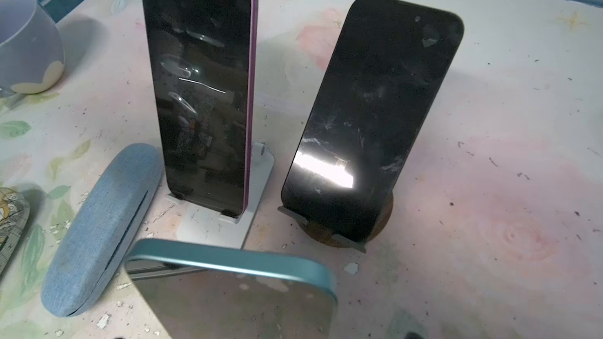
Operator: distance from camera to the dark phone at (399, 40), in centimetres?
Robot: That's 17.8 centimetres.
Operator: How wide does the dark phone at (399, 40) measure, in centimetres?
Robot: It measures about 7.0 centimetres.
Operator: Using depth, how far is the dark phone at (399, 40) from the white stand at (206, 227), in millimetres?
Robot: Straight line: 207 millimetres.
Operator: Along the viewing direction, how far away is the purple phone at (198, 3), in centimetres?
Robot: The purple phone at (198, 3) sits about 15.0 centimetres away.
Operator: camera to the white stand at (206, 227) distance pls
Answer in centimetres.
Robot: Close to 26.4 centimetres.
